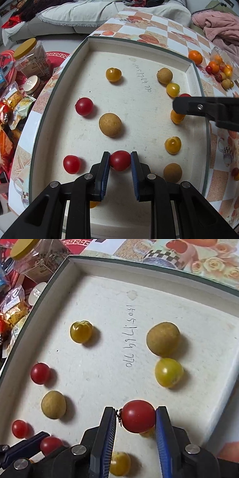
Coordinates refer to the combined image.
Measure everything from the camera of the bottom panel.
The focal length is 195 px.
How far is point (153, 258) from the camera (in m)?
0.200
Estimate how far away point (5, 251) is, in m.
0.486
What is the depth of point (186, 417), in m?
0.149
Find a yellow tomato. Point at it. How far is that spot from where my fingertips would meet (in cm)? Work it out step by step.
Where the fingertips would meet: pixel (136, 418), depth ~ 12.9 cm
Yellow tomato: pixel (168, 372), depth ~ 14.2 cm
Ahead = object depth - fingertip depth = 14.2 - 12.9 = 1.3 cm
Right of the fingertips ~ 2.4 cm
Down from the fingertips ~ -3.1 cm
Total distance = sqrt(ahead**2 + right**2 + down**2) = sqrt(1.3**2 + 2.4**2 + (-3.1)**2) = 4.1 cm
